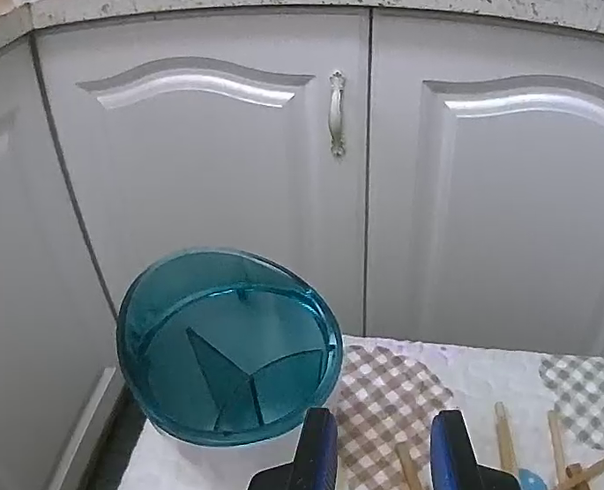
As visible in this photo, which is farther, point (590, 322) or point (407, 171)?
point (590, 322)

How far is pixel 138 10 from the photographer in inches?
22.64

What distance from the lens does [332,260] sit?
2.535 feet

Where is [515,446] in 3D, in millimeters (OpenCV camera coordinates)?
(152, 145, 352)

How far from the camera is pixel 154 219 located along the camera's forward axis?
79.5 centimetres

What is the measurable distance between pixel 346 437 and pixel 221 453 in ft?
0.455

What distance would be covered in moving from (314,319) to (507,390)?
183 millimetres

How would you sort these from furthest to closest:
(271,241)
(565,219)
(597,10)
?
1. (271,241)
2. (565,219)
3. (597,10)

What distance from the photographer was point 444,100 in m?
0.596

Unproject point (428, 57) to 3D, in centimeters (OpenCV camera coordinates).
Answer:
(13.4, -21.0, 56.8)

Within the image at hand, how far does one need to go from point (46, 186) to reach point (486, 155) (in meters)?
0.607

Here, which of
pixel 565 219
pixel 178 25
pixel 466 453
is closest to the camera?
pixel 466 453

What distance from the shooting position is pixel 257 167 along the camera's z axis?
0.703 metres

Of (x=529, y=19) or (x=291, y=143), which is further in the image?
(x=291, y=143)

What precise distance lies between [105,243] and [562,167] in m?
0.689

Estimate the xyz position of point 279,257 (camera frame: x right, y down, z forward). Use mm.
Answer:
(-32, 18, 791)

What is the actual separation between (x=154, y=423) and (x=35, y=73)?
607 mm

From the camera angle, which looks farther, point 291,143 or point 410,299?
point 410,299

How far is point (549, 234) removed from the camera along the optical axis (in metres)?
0.666

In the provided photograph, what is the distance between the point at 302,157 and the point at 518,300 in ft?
1.225

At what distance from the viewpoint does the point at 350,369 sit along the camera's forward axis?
42.3 cm

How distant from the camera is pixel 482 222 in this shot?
680 millimetres

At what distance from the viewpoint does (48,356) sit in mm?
765
